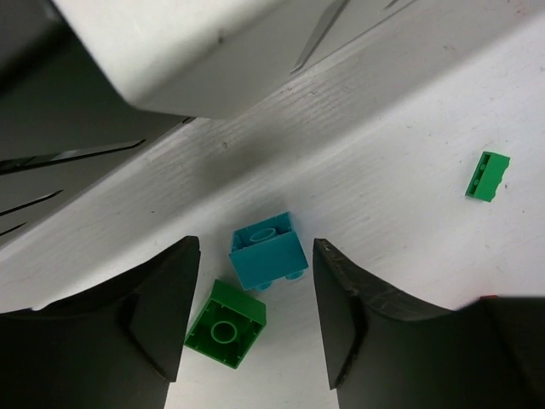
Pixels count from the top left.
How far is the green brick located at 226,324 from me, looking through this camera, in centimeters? 17.4 cm
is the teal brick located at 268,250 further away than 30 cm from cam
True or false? false
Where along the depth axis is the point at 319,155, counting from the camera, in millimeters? 168 mm
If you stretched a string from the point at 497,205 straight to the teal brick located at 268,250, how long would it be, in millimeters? 127 mm
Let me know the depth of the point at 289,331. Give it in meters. 0.194 m
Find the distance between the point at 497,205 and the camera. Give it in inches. 6.9 in
